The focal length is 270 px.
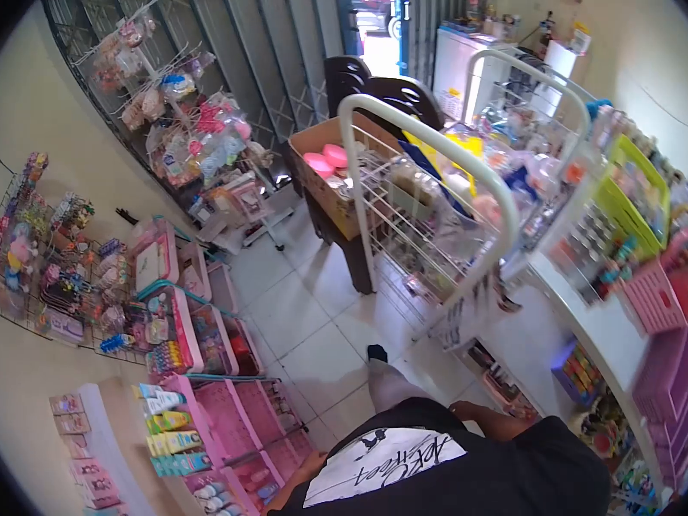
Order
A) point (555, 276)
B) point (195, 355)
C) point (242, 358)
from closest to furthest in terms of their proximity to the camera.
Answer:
point (555, 276), point (195, 355), point (242, 358)

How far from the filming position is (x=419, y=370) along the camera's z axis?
50.91 inches

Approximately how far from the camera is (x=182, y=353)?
796 millimetres

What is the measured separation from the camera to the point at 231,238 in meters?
1.618

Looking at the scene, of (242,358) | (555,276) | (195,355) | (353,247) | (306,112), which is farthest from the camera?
(306,112)

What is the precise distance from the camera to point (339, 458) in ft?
1.113

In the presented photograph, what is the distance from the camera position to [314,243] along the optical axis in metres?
1.720

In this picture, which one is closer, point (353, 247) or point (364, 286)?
point (353, 247)

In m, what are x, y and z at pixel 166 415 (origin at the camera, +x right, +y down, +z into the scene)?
(-0.468, 0.411, 0.484)

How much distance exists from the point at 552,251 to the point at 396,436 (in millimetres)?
409

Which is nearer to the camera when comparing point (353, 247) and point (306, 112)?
point (353, 247)

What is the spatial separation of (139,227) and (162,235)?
13.2 centimetres

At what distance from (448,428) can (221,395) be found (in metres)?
0.779

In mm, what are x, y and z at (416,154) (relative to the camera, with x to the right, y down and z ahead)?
(121, -174, 411)

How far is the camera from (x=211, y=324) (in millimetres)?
1142

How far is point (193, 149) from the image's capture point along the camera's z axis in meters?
0.726

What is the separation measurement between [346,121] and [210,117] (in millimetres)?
643

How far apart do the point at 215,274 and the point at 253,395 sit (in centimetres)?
88.8

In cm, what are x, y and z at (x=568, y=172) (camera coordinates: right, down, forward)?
(66.1, -24.9, 54.0)

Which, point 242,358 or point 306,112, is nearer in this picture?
point 242,358

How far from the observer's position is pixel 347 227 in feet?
3.021

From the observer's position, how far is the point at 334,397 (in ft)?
4.132

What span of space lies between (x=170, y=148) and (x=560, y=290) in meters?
1.162
